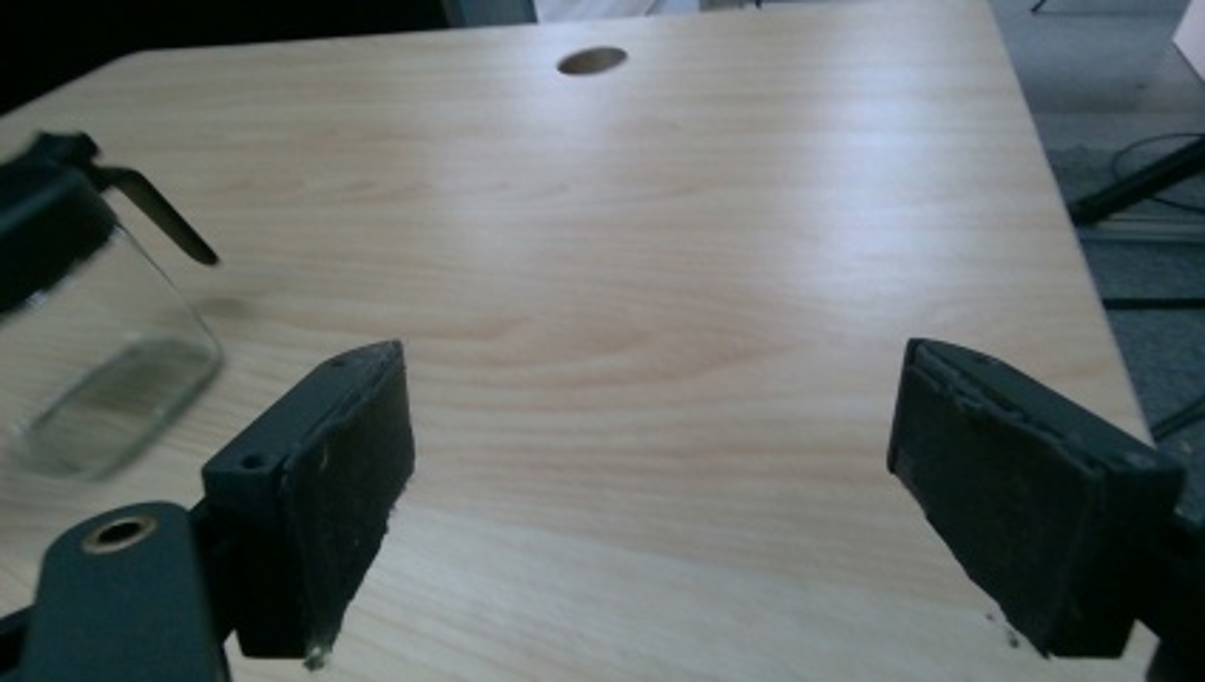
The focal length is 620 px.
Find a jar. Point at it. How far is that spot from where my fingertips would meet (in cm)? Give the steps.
Where the fingertips would meet: at (650, 376), depth ≈ 11.2 cm
Jar: at (112, 353), depth ≈ 27.1 cm
Ahead = object depth - fingertip depth = 27.1 - 11.2 = 15.9 cm
Right of the fingertips ≈ -22.5 cm
Down from the fingertips ≈ -0.1 cm
Straight-line distance = √(ahead² + right² + down²) = √(15.9² + (-22.5)² + (-0.1)²) = 27.6 cm
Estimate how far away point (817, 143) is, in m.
0.304
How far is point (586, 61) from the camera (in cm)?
42.9
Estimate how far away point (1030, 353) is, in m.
0.195
